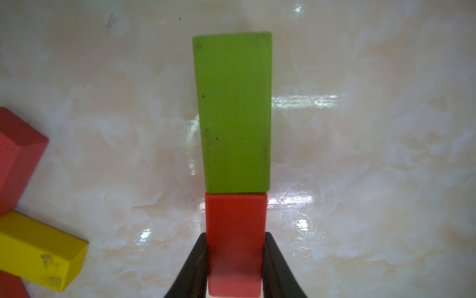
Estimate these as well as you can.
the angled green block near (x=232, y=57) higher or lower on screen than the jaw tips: higher
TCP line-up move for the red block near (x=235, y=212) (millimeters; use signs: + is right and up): [0, 28]
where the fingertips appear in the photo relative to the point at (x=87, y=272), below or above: above
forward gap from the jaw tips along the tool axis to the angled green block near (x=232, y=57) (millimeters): 8
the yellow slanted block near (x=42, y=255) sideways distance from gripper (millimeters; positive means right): -124
